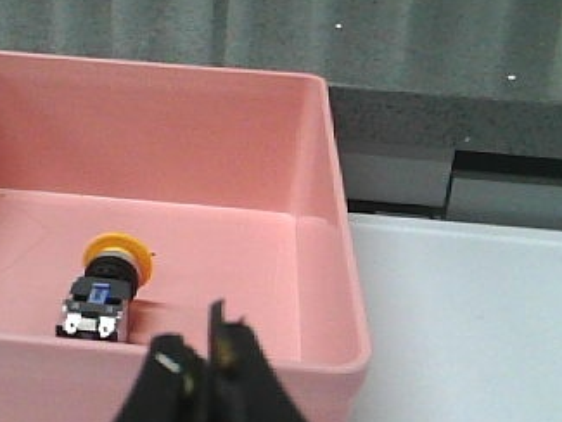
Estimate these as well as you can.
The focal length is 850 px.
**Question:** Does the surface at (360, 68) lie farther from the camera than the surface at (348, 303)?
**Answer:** yep

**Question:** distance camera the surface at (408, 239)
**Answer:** 585 millimeters

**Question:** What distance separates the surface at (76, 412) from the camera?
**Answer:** 289 millimeters

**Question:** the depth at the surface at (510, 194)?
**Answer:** 617 millimeters

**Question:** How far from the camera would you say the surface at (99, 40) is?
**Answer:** 619 millimeters

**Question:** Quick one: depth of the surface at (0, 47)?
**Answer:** 578 millimeters

